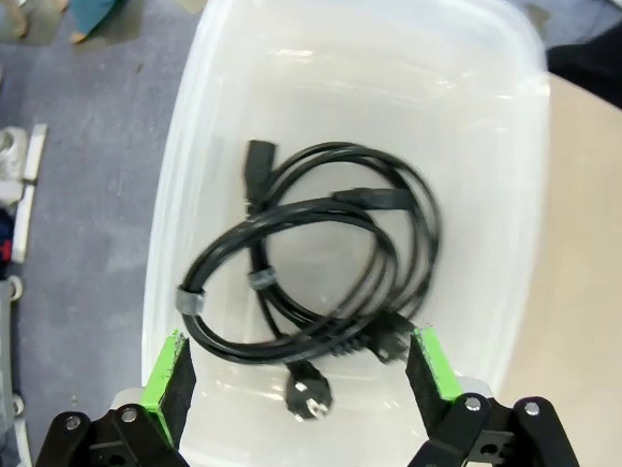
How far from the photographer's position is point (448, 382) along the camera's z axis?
0.363 ft

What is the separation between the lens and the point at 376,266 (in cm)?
31.3

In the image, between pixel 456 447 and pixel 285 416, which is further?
pixel 285 416

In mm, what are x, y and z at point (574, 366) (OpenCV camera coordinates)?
(285, 142, 335)

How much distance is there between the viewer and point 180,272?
0.22 meters

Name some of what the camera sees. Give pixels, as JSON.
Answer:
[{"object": "coiled black cable", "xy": [313, 259]}, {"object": "clear plastic bin", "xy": [517, 190]}]

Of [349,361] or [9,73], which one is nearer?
[349,361]

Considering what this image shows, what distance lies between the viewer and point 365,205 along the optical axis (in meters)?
0.27

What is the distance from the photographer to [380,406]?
1.075ft

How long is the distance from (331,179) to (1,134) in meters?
1.39

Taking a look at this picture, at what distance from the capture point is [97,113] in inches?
46.00

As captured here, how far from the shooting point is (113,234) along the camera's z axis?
1171 millimetres

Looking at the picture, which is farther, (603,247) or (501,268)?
(603,247)

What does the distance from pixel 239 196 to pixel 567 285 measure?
0.33 meters

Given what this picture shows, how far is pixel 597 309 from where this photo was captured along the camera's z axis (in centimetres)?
33.4

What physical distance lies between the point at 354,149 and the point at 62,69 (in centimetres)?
142.3

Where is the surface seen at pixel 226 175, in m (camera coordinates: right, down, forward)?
(-0.066, -0.046, 0.301)

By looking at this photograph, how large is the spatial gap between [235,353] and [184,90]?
162 mm
